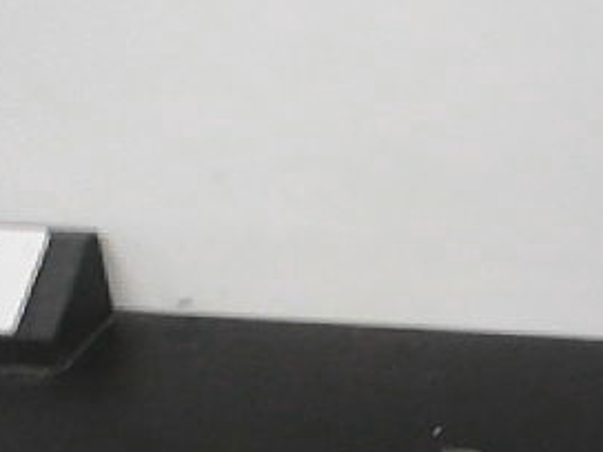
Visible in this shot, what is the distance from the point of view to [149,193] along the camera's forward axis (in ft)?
2.724

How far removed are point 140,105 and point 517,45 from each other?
0.271 m

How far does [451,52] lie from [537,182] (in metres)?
0.108

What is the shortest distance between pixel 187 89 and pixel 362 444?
0.277 m

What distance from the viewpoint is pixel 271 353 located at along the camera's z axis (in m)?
0.800

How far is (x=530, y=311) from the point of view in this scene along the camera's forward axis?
0.787 metres

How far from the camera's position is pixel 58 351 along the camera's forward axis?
0.807 m

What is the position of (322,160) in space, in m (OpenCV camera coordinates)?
(0.015, -0.046, 0.779)

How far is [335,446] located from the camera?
691mm

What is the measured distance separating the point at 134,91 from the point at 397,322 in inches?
9.97

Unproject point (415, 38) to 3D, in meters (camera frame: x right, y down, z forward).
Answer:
(0.075, -0.123, 0.720)

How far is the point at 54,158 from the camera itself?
2.750 feet

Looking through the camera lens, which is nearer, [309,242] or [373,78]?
[373,78]

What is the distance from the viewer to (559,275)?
2.523ft

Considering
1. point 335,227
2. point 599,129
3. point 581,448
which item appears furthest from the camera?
point 335,227

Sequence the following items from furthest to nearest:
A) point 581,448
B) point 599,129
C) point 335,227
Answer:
point 335,227
point 599,129
point 581,448

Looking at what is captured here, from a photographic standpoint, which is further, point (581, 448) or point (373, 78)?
point (373, 78)

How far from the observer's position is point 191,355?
806 millimetres

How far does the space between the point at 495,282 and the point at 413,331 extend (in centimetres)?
7.4

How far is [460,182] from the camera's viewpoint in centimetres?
75.8

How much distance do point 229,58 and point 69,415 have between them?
263 mm

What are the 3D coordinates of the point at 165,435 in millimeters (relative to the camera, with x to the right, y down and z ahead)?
(-87, 136, 719)

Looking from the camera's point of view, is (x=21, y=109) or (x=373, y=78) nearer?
(x=373, y=78)
